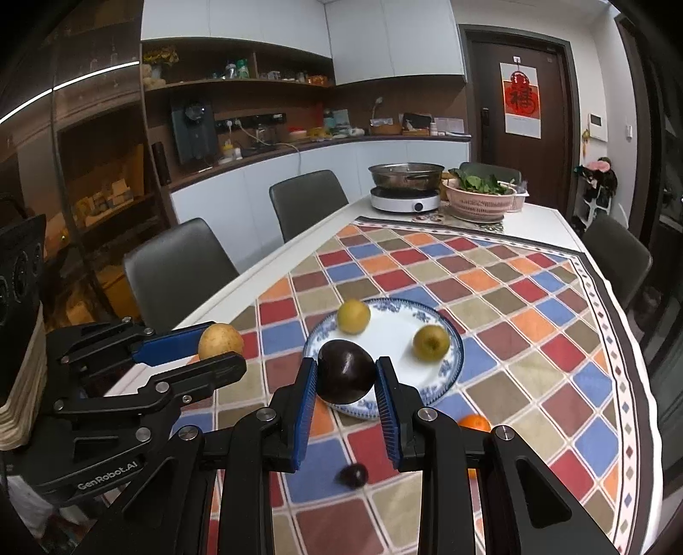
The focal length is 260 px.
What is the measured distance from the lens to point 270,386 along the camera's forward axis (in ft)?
1.063

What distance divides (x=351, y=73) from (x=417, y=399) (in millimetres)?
2230

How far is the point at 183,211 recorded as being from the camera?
84.9 centimetres

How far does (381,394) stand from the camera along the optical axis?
94 millimetres

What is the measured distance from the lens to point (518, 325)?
0.354 meters

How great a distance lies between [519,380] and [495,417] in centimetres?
6.8

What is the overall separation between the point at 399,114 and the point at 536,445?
230.0 centimetres

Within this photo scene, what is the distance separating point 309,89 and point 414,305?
2098mm

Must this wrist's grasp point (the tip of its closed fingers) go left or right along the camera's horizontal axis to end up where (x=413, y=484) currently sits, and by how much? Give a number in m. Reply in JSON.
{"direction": "right", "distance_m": 0.065}

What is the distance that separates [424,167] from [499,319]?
71.0cm

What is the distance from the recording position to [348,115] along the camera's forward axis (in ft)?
6.443

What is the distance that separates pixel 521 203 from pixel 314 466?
102.3 centimetres

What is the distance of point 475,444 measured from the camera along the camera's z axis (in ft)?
0.202

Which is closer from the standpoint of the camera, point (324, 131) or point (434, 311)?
point (434, 311)

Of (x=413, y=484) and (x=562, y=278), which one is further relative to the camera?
(x=562, y=278)

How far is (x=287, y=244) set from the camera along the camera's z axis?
0.713 metres

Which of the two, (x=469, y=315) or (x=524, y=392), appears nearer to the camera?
(x=524, y=392)

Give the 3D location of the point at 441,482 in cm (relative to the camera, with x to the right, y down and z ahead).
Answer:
(2.2, 4.4, 4.7)

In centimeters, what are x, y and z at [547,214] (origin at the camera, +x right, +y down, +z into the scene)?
(78.9, -31.3, 77.4)

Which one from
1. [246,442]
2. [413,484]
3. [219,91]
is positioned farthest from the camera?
[219,91]

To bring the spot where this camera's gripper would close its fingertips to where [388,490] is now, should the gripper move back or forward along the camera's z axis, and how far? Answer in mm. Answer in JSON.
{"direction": "forward", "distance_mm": 70}

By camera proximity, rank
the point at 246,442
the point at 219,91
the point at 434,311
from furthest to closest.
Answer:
the point at 219,91 → the point at 434,311 → the point at 246,442

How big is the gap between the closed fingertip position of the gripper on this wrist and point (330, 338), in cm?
25.2

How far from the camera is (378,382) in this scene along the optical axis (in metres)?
0.102

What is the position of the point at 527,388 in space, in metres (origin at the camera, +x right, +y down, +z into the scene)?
(0.232, 0.119, 0.261)

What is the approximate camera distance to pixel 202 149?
1124 mm

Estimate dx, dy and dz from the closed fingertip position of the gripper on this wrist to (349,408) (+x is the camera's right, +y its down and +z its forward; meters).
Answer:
(0.004, 0.090, 0.144)
